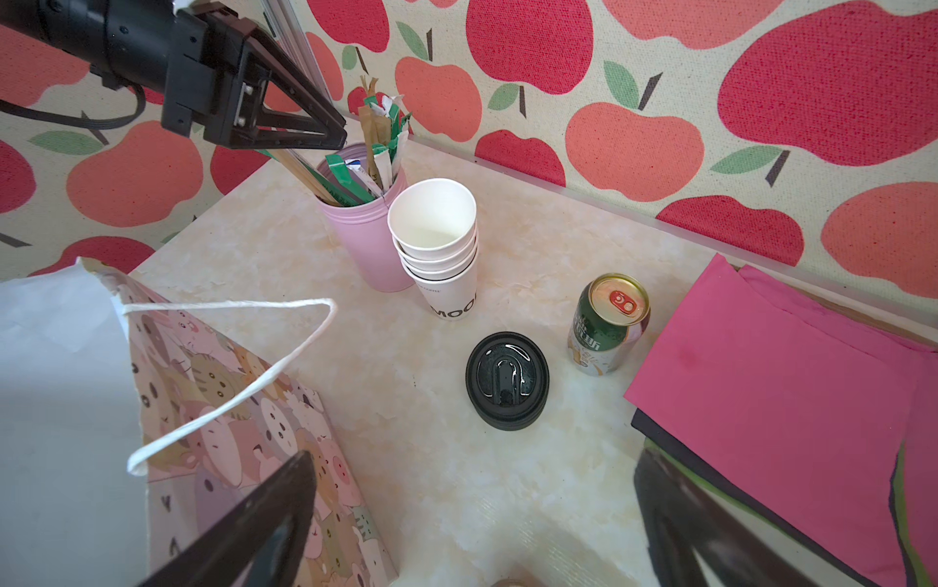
Please say if the black lid near (506,368) is on the left or right of the tool.
A. right
B. left
A
Sideways distance, fingertips to the can near (613,306)?
A. 133 millimetres right
B. 133 millimetres left
A
Approach-axis distance from fingertips to the can near (613,306), please.
A. 199 millimetres
B. 368 millimetres
A
